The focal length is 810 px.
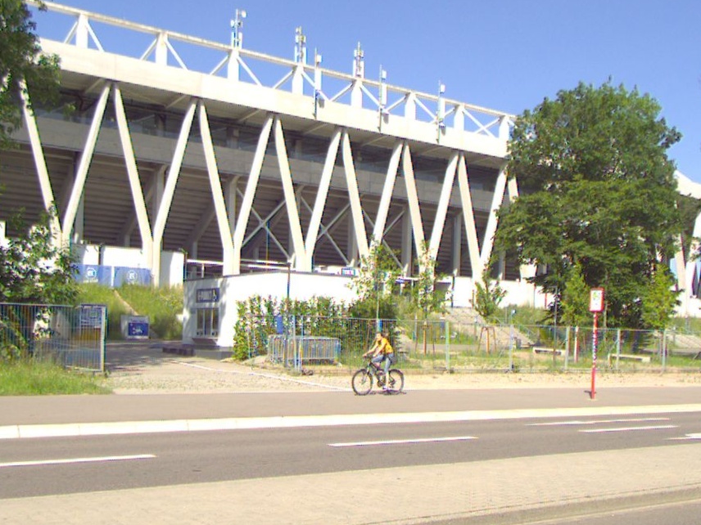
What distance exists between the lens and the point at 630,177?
5593 centimetres

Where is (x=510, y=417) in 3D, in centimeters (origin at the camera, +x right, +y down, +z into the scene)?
(341, 321, 1742)

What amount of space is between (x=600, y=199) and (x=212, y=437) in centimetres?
5094

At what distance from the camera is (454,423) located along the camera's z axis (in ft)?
51.1

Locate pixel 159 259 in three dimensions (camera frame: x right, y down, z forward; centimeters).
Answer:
(-1706, -26, 7105)

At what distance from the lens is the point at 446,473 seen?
832 cm

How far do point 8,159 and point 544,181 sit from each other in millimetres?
47500

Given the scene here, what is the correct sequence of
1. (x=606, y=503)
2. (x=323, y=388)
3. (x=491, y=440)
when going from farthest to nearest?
(x=323, y=388) > (x=491, y=440) > (x=606, y=503)

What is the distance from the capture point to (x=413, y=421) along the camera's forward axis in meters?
15.7

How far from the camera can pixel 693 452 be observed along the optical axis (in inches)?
416

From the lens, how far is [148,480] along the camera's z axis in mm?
8246

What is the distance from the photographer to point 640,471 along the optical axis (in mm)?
8880

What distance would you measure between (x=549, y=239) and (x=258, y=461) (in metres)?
48.7

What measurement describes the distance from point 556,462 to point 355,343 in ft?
90.0

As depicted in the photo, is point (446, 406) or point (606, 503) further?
point (446, 406)

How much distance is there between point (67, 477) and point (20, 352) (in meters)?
17.1

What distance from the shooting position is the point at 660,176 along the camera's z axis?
64126 mm

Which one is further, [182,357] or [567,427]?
[182,357]

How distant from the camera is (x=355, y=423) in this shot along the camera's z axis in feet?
49.3

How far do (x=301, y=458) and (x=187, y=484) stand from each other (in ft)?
9.73

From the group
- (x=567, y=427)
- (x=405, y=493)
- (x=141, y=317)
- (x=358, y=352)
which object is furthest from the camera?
(x=141, y=317)

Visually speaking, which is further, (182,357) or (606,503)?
(182,357)

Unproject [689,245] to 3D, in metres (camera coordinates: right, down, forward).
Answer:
(21.80, -0.90, 54.71)
